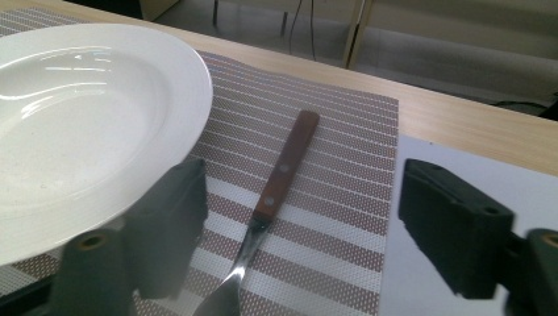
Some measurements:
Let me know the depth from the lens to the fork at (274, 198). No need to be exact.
It's 18 centimeters away.

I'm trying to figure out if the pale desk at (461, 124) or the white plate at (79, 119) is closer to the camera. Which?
The white plate.

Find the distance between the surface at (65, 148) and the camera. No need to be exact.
19 centimeters or so.

